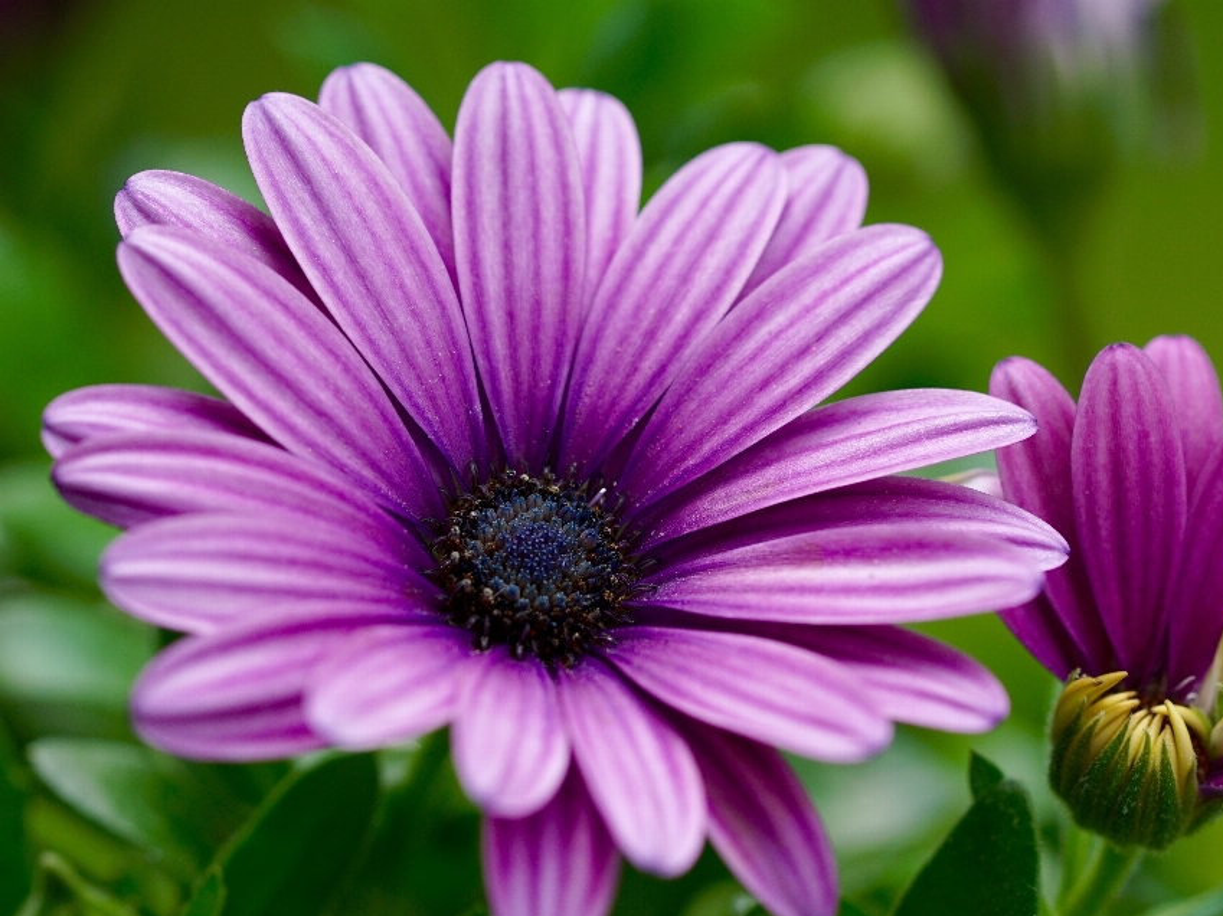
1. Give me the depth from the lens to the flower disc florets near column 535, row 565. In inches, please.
The depth is 5.9 inches.
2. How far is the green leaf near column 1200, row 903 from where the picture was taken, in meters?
The camera is 0.150 meters from the green leaf near column 1200, row 903.
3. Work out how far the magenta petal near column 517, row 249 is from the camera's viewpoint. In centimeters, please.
I'd estimate 14.5 centimeters.
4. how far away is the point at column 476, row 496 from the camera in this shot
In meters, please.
Depth: 0.155 meters.
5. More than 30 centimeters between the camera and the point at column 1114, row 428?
no
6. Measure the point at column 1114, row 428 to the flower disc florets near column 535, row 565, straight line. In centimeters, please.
My estimate is 3.8 centimeters.
